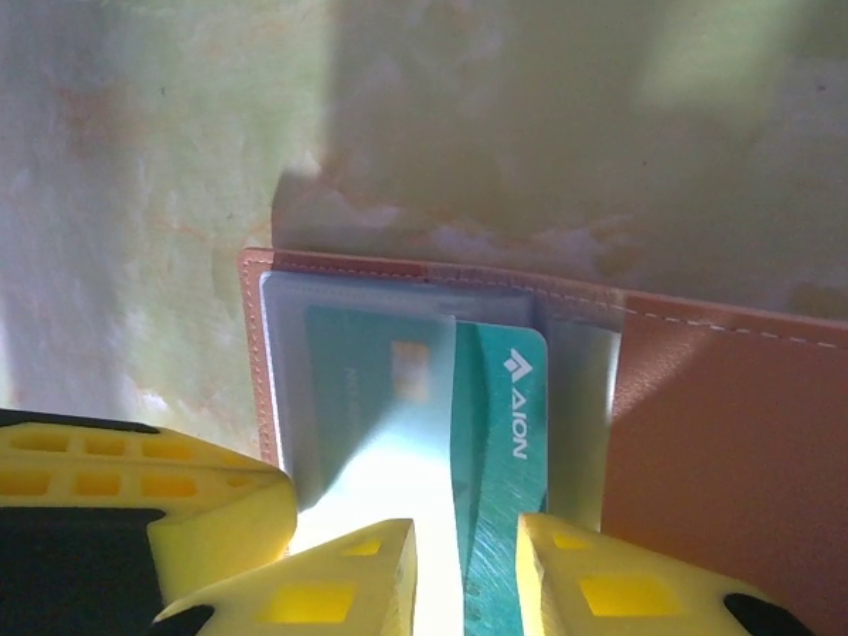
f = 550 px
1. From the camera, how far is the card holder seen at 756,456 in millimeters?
81 mm
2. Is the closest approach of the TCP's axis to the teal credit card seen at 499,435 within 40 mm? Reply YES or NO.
YES
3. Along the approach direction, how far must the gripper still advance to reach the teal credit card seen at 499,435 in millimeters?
7 mm
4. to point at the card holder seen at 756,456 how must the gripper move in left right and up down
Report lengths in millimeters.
43 mm to the right; 21 mm up
